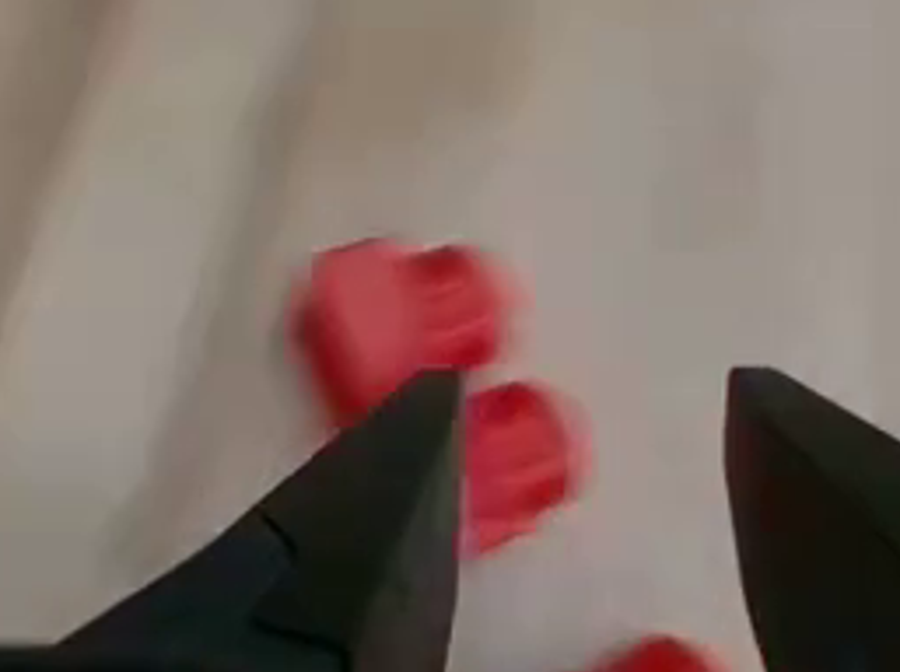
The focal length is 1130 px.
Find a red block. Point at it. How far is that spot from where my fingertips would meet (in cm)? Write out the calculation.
Where the fingertips would meet: pixel (601, 407), depth ≈ 10.9 cm
Red block: pixel (397, 313), depth ≈ 21.8 cm
Ahead = object depth - fingertip depth = 21.8 - 10.9 = 10.9 cm
Right of the fingertips ≈ -2.9 cm
Down from the fingertips ≈ 0.0 cm
Distance = √(ahead² + right² + down²) = √(10.9² + (-2.9)² + 0.0²) = 11.3 cm
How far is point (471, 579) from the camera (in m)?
0.228
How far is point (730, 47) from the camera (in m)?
0.288
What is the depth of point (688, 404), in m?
0.249
